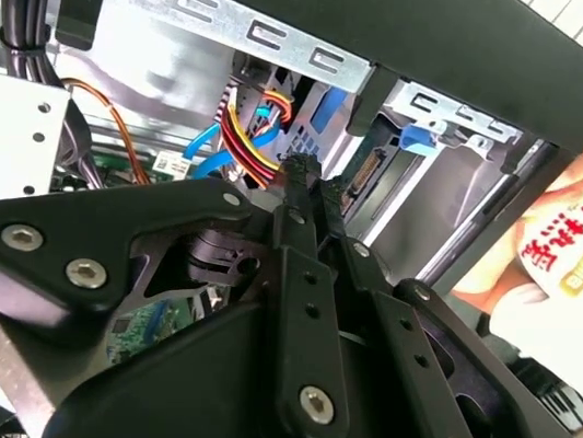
For this image, is the camera closer to the surface at (x=125, y=341) or not, when compared with the surface at (x=231, y=251)? -> No
I'm wondering how far the surface at (x=176, y=60) is from the surface at (x=125, y=341). Measure in centimetres. -> Roughly 28.6 cm
Looking at this photo, what's the depth of the surface at (x=291, y=160) in centimetres? -> Roughly 15.6 cm
I want to know how far the surface at (x=231, y=251) is from the surface at (x=458, y=56). Measure in centimetres. -> Roughly 10.6 cm
Find the distance between the surface at (x=557, y=362) and the surface at (x=291, y=160). Measure in centimetres. -> Roughly 72.3 cm
Need to know the nearer one: the surface at (x=557, y=362) or the surface at (x=458, y=56). -> The surface at (x=458, y=56)
Tell me the depth offset from the surface at (x=236, y=83) to the surface at (x=176, y=60). Measure in centimetres. -> Roughly 9.2 cm
